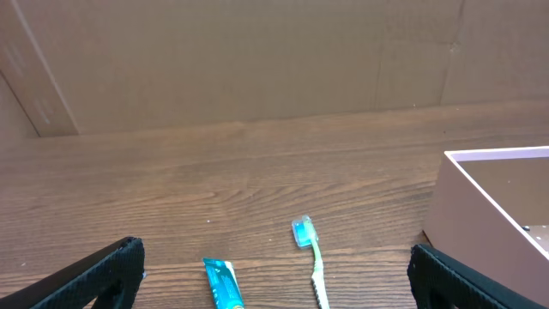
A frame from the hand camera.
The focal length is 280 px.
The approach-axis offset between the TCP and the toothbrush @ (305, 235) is 0.164 meters.
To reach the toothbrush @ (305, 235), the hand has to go right.
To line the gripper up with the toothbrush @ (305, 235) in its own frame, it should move 0.034 meters to the right and 0.140 meters down.
